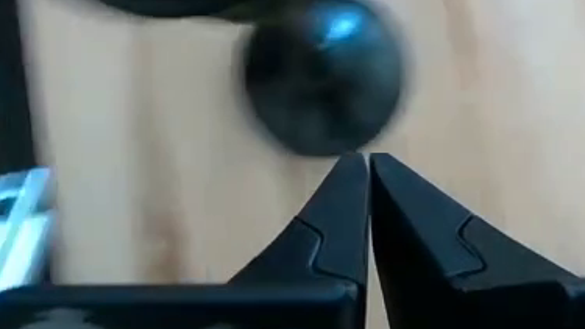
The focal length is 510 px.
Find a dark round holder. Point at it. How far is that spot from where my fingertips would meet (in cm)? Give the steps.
Where the fingertips would meet: pixel (377, 181), depth ≈ 10.9 cm
Dark round holder: pixel (323, 92), depth ≈ 19.0 cm
Ahead = object depth − fingertip depth = 19.0 − 10.9 = 8.1 cm
Right of the fingertips ≈ -1.2 cm
Down from the fingertips ≈ -1.9 cm
Straight-line distance = √(ahead² + right² + down²) = √(8.1² + (-1.2)² + (-1.9)²) = 8.4 cm
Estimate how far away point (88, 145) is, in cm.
20.8
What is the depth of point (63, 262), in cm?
20.4
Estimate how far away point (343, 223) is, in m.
0.073
